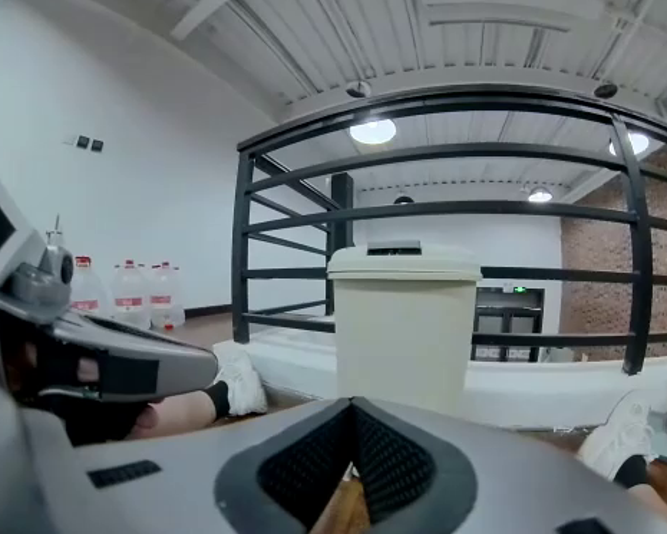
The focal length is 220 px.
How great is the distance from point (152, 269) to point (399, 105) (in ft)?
6.38

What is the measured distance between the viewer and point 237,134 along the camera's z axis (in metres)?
2.48

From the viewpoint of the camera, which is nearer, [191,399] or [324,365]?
[191,399]

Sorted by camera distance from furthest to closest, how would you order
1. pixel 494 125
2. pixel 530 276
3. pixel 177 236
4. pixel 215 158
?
pixel 494 125, pixel 215 158, pixel 177 236, pixel 530 276

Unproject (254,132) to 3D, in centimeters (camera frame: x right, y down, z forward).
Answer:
(-109.0, -185.9, 274.5)

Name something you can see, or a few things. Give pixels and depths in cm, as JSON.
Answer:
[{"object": "bin", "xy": [405, 323], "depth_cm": 24.4}]

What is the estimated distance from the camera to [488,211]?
0.51 metres

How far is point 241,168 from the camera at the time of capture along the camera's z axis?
91.7 centimetres

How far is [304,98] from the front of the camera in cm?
314.8

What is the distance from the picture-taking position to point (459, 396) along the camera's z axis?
0.23 meters

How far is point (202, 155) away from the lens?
205.5 cm

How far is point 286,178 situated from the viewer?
0.80 meters

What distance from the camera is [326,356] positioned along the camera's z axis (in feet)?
2.37

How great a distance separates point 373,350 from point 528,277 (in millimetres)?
504

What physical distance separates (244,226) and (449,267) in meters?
0.84

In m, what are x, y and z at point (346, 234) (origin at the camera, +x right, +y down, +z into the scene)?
(0.108, -0.277, 1.856)

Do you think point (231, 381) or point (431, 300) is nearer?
point (431, 300)

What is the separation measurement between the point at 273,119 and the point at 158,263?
274.9cm
